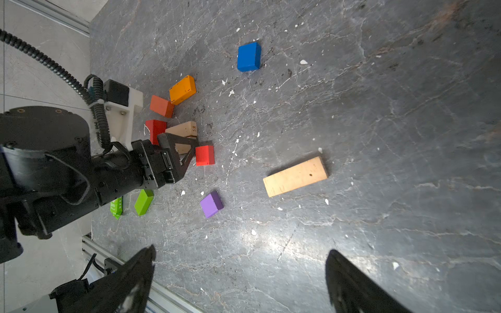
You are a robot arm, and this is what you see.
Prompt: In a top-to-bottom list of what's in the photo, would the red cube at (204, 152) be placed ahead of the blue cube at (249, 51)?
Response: no

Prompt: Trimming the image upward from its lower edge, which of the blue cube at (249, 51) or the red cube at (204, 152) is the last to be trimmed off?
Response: the blue cube

